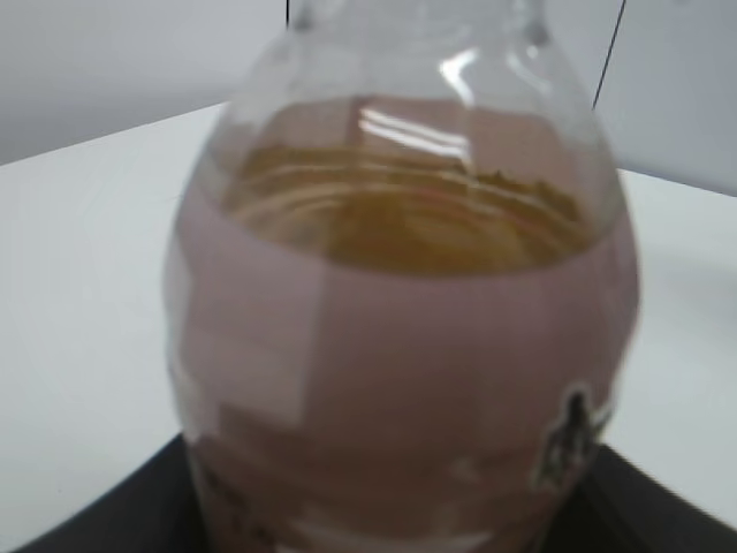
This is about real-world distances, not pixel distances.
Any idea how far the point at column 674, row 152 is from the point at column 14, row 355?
57.2cm
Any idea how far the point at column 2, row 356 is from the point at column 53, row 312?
3.6cm
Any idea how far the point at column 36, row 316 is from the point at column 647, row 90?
54.4cm
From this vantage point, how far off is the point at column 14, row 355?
26.0cm
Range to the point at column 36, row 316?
28.5cm
